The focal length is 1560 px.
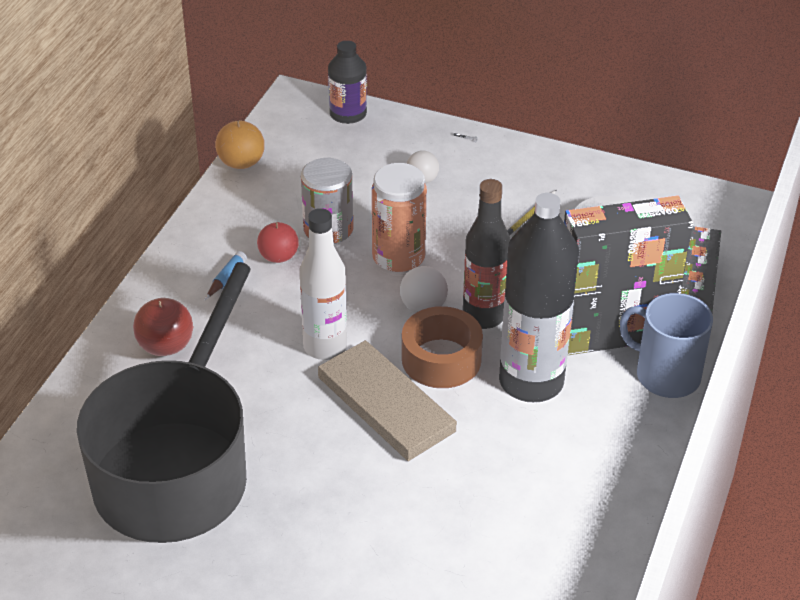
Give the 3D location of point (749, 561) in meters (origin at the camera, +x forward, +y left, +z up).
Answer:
(2.702, -0.604, -0.452)

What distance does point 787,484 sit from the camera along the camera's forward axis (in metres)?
2.827

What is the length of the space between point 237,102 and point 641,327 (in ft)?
5.786

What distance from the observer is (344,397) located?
6.746 ft

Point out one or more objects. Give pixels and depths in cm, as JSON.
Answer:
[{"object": "bottle", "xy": [323, 291], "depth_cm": 203.2}, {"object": "box", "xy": [387, 400], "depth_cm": 203.6}]

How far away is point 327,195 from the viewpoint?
7.286 feet

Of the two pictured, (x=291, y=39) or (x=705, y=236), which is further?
(x=291, y=39)

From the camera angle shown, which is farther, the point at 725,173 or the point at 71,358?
the point at 725,173

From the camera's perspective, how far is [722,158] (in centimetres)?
351.2

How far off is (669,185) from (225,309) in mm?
769

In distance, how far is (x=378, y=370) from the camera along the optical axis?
81.68 inches

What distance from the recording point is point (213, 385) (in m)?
1.958

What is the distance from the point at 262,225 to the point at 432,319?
0.348 m

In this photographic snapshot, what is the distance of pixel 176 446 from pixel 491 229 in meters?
0.497

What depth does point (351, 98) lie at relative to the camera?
2.468 metres

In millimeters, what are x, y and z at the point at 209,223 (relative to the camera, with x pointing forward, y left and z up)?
(2323, 283, 114)

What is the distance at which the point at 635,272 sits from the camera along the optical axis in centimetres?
204.4

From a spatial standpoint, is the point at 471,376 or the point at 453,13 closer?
the point at 471,376
